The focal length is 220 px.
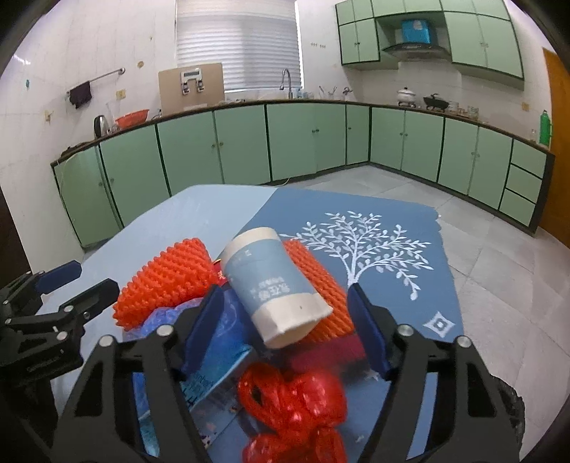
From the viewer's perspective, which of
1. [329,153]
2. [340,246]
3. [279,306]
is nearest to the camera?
[279,306]

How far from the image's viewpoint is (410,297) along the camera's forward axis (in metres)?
0.20

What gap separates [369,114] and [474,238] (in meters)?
1.81

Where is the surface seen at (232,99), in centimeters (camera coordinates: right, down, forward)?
(-46.8, -113.9, 158.3)

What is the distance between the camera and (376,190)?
5.841ft

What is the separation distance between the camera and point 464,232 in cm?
113.5

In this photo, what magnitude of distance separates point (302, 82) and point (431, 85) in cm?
156.5

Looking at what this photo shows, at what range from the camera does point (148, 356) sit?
0.178ft

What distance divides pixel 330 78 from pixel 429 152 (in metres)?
1.54

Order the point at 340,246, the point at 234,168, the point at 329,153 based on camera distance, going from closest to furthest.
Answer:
the point at 340,246 → the point at 234,168 → the point at 329,153

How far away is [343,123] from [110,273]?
230.8 cm

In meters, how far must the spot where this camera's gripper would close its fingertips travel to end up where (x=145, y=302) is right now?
0.12

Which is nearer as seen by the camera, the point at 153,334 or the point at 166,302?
the point at 153,334

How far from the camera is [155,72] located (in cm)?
130.0

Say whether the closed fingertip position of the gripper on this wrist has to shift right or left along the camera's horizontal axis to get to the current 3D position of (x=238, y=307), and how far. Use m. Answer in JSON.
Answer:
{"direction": "left", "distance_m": 0.030}

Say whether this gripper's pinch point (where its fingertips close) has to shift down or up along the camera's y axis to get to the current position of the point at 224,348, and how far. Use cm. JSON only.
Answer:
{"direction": "down", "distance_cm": 3.1}

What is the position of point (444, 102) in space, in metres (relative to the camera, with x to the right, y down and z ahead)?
(1.570, -1.300, 1.458)

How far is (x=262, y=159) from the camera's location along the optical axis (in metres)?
1.76

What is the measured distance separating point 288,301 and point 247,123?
172.6 cm

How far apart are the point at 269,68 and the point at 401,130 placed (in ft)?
5.09

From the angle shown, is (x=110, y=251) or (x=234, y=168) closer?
(x=110, y=251)

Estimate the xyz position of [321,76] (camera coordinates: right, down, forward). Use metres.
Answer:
(0.429, -1.935, 2.183)

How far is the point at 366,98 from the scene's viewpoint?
2574mm

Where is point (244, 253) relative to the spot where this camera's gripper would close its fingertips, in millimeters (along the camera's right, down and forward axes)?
(-28, -23, 8)

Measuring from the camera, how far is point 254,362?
0.12m

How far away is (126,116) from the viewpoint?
102.7cm

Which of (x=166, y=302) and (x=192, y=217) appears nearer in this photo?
(x=166, y=302)
